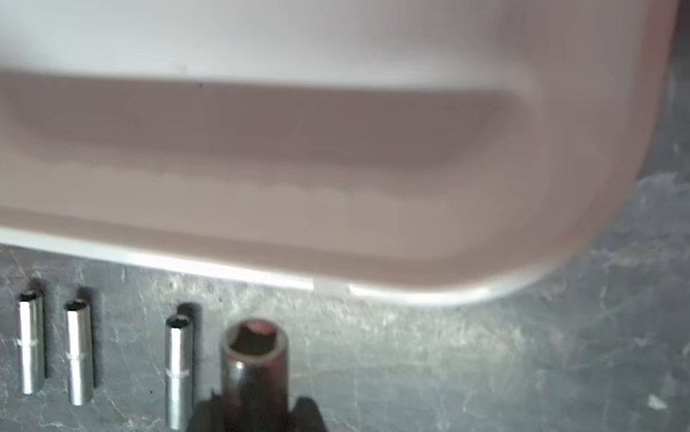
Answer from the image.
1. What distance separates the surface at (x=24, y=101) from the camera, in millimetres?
about 201 millimetres
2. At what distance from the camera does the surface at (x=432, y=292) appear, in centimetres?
about 13.6 centimetres
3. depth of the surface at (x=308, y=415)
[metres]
about 0.093 metres
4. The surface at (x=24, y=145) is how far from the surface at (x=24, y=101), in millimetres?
about 18 millimetres
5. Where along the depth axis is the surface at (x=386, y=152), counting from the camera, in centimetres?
about 19.0 centimetres
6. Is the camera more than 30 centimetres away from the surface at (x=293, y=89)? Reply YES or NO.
NO
